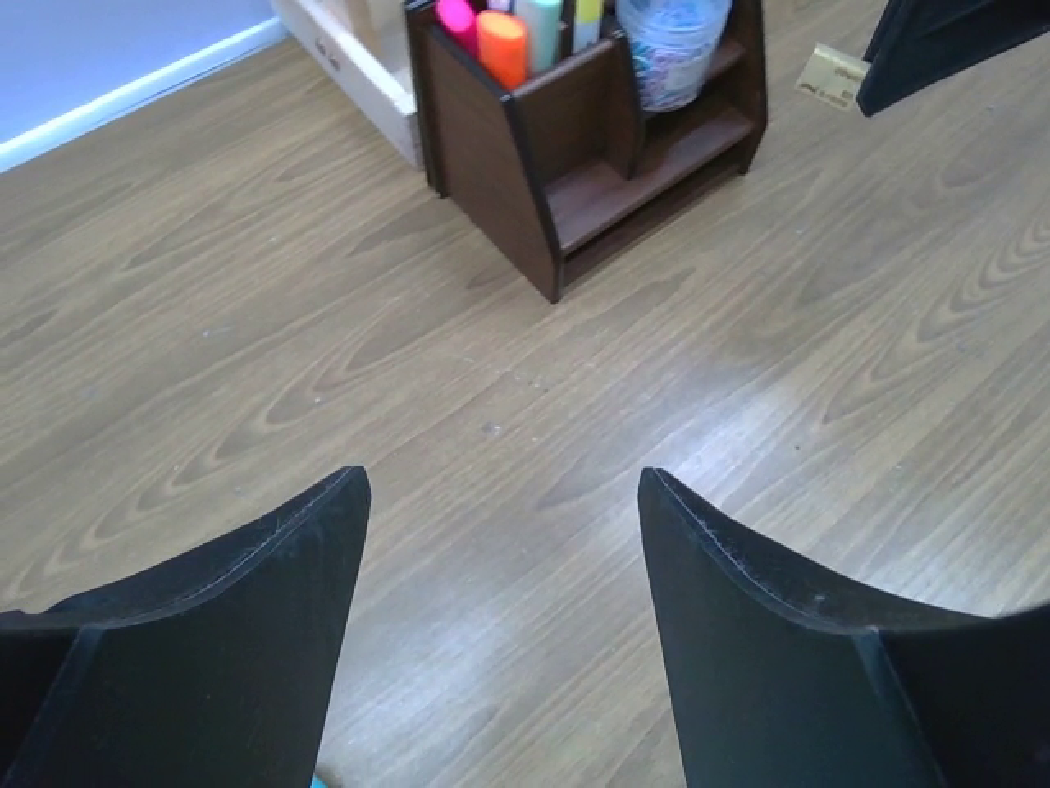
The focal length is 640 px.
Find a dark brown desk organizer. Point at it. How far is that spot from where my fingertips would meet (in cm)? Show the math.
Where the fingertips would meet: pixel (501, 483), depth: about 14.9 cm
Dark brown desk organizer: pixel (555, 163), depth: about 38.8 cm
Ahead = object depth - fingertip depth = 38.8 - 14.9 = 23.9 cm
Right of the fingertips: about 2.2 cm
Down from the fingertips: about -16.3 cm
Straight-line distance = sqrt(ahead^2 + right^2 + down^2) = sqrt(23.9^2 + 2.2^2 + (-16.3)^2) = 29.0 cm
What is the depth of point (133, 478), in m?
0.377
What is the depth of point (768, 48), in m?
0.524
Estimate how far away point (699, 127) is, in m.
0.424
